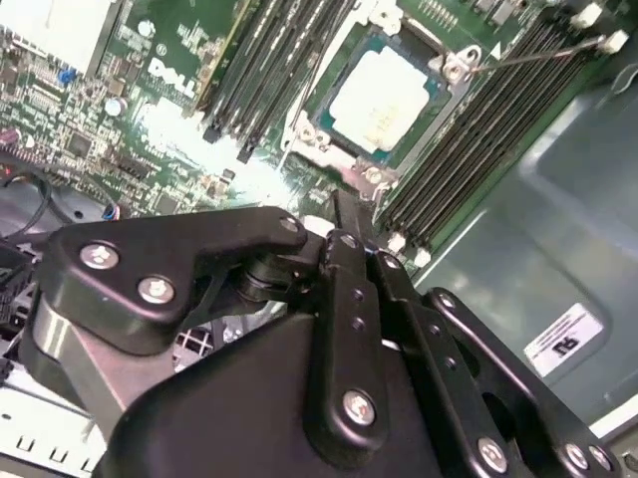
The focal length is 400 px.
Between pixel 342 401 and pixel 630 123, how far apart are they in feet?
0.673

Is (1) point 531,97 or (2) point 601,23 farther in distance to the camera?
(1) point 531,97

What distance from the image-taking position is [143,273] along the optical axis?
0.070 meters

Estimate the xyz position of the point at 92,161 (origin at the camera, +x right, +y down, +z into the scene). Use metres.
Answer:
(-0.135, -0.045, 0.234)

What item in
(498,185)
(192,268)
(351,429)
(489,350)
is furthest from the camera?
(498,185)

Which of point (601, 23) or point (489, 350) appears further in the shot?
point (601, 23)

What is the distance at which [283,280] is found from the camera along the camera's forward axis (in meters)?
0.113

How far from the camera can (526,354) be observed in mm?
168

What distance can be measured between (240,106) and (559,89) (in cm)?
17.7

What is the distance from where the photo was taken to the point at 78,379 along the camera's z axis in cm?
6.6

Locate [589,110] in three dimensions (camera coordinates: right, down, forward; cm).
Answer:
(14.9, -6.9, 21.3)

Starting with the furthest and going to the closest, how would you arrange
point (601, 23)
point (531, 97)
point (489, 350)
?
point (531, 97) > point (601, 23) > point (489, 350)

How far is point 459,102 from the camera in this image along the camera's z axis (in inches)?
8.68

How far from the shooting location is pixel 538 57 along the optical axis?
8.23 inches

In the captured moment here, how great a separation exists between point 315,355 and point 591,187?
17.6 cm

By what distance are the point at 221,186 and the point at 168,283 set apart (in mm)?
176

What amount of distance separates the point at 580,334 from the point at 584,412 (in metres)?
0.030

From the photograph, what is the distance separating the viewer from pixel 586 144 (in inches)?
7.93

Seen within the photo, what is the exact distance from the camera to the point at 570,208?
0.187 meters

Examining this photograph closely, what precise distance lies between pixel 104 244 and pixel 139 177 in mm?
184

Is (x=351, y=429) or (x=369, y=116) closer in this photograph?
(x=351, y=429)

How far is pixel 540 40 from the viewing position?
8.08 inches

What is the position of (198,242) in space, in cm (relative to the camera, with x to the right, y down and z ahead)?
(-2.6, 0.1, 8.7)
